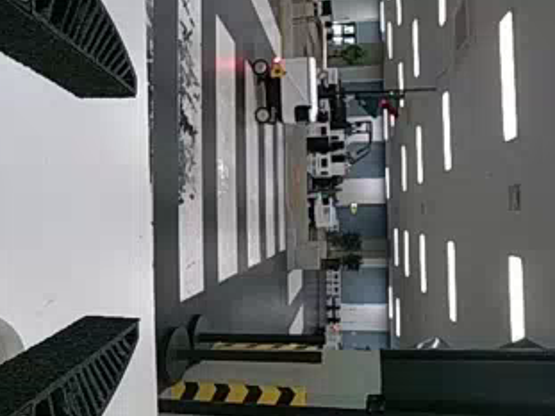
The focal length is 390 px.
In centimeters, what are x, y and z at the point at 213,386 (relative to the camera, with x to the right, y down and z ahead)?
(-37.4, 104.1, 226.3)

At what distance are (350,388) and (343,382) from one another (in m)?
0.07

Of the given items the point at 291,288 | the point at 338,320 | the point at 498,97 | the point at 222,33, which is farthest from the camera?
the point at 338,320

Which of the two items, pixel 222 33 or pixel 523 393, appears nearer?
pixel 523 393

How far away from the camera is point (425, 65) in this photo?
299.32 inches

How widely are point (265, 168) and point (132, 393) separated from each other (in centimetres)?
449.4

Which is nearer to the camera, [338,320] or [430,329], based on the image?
[430,329]

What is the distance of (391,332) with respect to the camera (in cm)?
1222.3

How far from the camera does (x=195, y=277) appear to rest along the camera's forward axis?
2.71 metres

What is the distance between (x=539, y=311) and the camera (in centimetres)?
330.7

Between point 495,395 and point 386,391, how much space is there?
379mm

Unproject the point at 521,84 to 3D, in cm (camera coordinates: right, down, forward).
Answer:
(228.8, -115.3, 355.1)

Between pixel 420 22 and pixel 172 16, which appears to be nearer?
pixel 172 16

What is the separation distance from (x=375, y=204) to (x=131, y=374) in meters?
12.63

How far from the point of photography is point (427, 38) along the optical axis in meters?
7.28

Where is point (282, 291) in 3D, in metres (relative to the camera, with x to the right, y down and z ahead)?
(0.086, 1.319, 6.102)

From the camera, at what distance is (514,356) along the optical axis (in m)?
1.40

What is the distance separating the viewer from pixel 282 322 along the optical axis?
6064 millimetres

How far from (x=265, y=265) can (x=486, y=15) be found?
12.983 ft

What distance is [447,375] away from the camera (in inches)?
55.56

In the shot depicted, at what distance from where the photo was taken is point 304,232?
811.3cm

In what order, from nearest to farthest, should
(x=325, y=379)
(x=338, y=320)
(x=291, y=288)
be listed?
(x=325, y=379) → (x=291, y=288) → (x=338, y=320)

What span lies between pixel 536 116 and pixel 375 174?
9.37m
